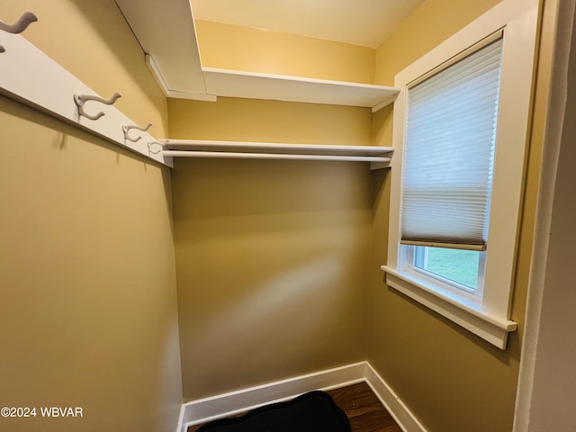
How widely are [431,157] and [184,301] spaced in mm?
1760

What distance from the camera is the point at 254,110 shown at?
1484 millimetres

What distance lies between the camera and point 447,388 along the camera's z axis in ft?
3.88

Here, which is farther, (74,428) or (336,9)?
(336,9)

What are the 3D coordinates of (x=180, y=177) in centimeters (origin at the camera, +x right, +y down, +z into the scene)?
(-68, -24, 142)

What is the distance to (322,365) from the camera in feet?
5.93

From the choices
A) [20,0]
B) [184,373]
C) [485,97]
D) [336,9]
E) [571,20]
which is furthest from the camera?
[184,373]

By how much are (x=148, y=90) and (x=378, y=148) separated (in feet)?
4.27

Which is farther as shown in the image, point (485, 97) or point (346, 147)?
point (346, 147)

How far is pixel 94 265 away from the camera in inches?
23.7

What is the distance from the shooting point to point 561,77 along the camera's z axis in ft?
0.99

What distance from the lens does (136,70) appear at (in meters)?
0.90

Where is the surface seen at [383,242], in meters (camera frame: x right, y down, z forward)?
(0.69, 0.19, 1.62)

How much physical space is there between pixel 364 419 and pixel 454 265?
1.24 m

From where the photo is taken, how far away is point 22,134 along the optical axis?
40 cm

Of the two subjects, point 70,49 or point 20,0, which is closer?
point 20,0

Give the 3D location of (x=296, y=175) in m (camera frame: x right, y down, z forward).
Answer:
(0.06, -0.28, 1.59)

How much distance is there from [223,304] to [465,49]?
1939mm

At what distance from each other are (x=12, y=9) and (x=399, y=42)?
1709mm

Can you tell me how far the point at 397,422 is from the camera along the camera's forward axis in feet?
4.94

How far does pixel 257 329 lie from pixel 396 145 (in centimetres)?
160

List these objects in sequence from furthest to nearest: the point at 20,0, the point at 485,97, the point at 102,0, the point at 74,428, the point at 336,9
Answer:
the point at 336,9 → the point at 485,97 → the point at 102,0 → the point at 74,428 → the point at 20,0

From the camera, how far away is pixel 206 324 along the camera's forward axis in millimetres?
1560
